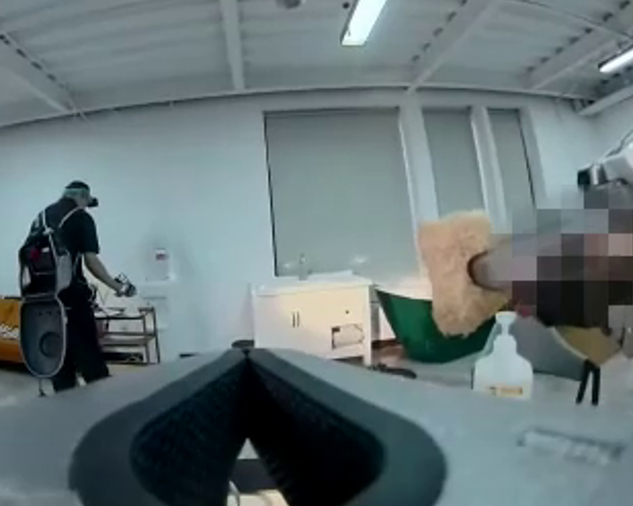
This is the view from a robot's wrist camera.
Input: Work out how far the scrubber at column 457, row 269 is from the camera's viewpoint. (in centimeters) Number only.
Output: 25.1
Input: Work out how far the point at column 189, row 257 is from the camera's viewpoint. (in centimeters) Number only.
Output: 261.4
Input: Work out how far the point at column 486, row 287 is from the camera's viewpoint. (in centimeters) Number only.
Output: 24.2
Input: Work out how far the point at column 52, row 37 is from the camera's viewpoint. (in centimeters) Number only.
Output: 130.8
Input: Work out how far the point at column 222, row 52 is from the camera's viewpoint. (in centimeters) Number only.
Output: 207.3
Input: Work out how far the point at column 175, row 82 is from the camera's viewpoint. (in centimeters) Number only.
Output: 231.9
